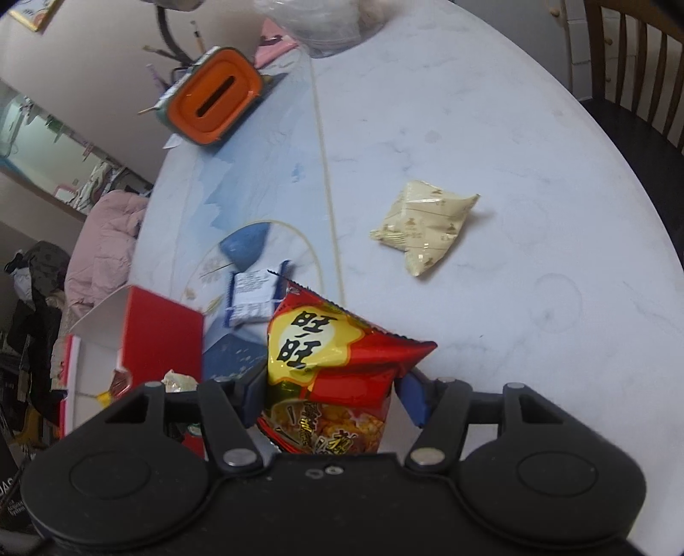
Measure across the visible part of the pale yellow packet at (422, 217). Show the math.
Real size ~ 5.7 cm
Endpoints: (397, 198), (453, 241)
Size in the image = sqrt((453 - 397)**2 + (241 - 198)**2) = 71 px
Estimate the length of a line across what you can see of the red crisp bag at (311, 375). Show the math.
Real size ~ 5.3 cm
Endpoints: (268, 357), (388, 408)
Size in the image = sqrt((388 - 268)**2 + (408 - 357)**2) = 130 px
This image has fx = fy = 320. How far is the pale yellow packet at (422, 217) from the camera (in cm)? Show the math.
Distance from the camera = focal length * real size / size in the image = 320 * 5.7 / 71 = 25.7 cm
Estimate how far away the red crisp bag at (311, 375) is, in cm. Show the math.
Distance from the camera = focal length * real size / size in the image = 320 * 5.3 / 130 = 13.0 cm
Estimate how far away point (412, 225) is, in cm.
24.0
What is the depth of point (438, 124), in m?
0.302
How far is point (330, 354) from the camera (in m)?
0.121
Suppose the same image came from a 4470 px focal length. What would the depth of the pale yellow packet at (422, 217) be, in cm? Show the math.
Distance from the camera = focal length * real size / size in the image = 4470 * 5.7 / 71 = 358.9 cm
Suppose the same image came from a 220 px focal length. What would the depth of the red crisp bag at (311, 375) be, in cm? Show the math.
Distance from the camera = focal length * real size / size in the image = 220 * 5.3 / 130 = 9.0 cm
